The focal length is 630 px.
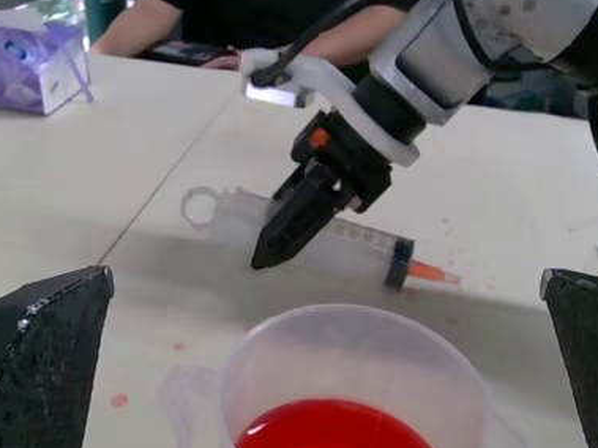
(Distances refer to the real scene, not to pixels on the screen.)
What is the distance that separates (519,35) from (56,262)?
1.011 feet

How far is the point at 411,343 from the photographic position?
0.247 meters

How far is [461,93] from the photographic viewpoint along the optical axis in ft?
1.160

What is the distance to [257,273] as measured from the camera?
409 millimetres

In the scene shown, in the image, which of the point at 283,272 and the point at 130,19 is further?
the point at 130,19

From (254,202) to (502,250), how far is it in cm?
18.8

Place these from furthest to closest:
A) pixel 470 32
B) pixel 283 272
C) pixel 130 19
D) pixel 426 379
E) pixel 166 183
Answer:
pixel 130 19
pixel 166 183
pixel 283 272
pixel 470 32
pixel 426 379

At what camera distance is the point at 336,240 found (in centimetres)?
41.6

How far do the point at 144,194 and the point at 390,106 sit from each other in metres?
0.218

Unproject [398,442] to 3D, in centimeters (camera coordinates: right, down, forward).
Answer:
(3.9, 8.7, 24.6)

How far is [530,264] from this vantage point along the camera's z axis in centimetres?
45.0

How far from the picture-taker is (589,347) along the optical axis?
0.090 meters

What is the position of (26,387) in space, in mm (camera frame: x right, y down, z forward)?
(-31, 19, 68)

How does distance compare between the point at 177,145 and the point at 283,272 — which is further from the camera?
the point at 177,145

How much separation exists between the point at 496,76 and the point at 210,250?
0.211 metres

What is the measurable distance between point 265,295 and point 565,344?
0.301 meters

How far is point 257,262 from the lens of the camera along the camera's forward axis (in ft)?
1.324

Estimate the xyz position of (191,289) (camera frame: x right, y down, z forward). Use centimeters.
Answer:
(-6.8, 4.2, 39.0)

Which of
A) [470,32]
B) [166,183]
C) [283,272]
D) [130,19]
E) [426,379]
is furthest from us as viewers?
[130,19]

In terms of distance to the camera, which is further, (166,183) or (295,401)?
(166,183)

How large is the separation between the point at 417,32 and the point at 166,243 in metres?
0.213

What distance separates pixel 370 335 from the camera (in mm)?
254

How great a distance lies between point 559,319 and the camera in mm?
99
